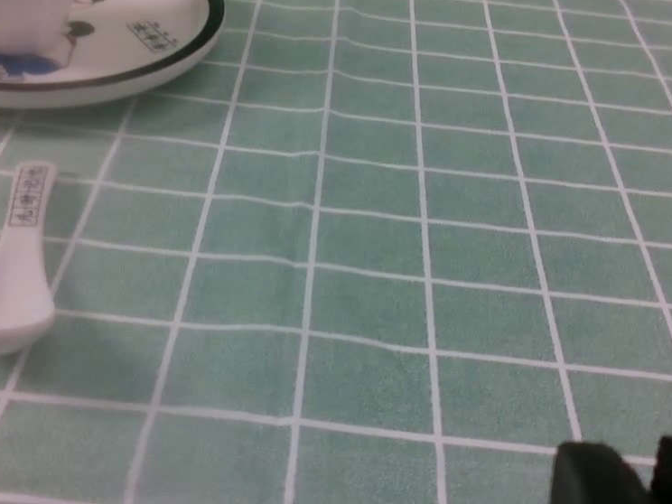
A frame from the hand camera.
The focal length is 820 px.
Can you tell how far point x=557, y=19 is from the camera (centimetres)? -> Its depth is about 53.4 cm.
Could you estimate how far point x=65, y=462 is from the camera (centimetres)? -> Around 24.9 cm.
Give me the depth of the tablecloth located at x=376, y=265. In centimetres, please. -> About 33.3 cm.
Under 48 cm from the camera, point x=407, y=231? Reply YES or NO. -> YES
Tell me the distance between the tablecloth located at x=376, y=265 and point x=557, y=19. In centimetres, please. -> Roughly 28.3 cm.
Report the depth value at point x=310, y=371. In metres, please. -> Maybe 0.286 m.
